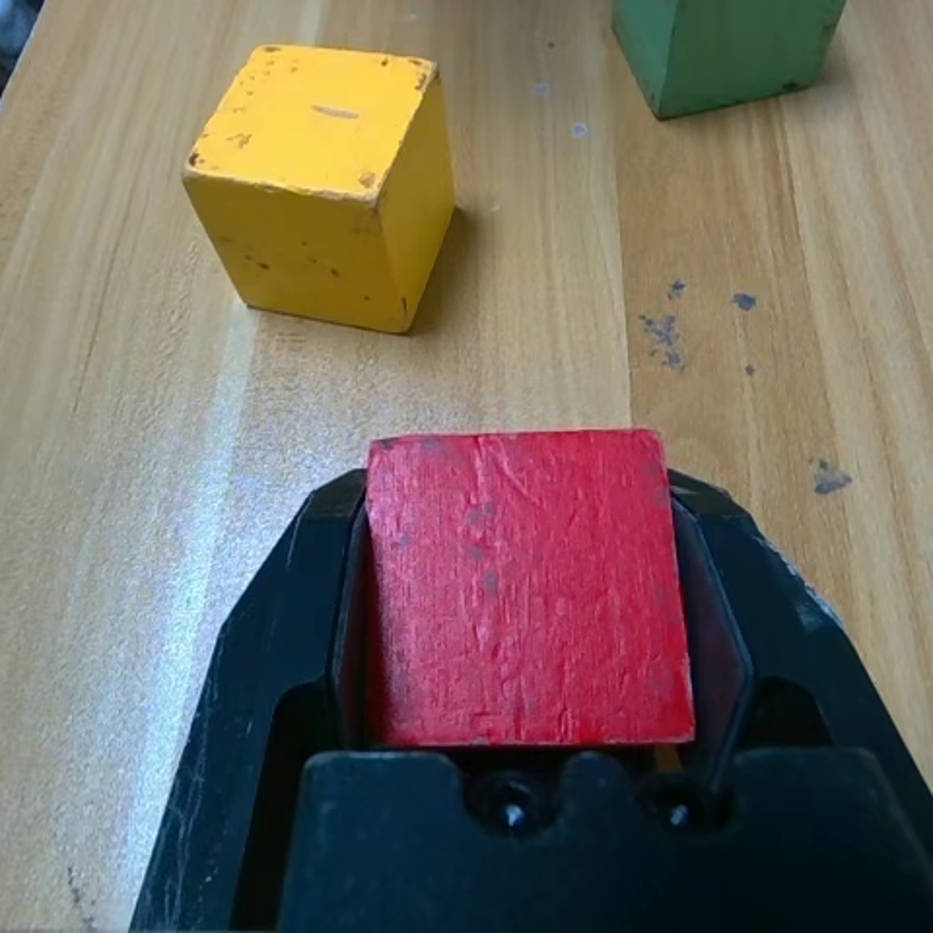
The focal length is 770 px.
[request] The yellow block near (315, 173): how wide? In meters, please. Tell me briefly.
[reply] 0.058 metres, roughly.
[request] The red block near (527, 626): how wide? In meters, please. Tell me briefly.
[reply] 0.039 metres, roughly.
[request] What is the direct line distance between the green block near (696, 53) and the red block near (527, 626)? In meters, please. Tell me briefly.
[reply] About 0.149 metres apart.
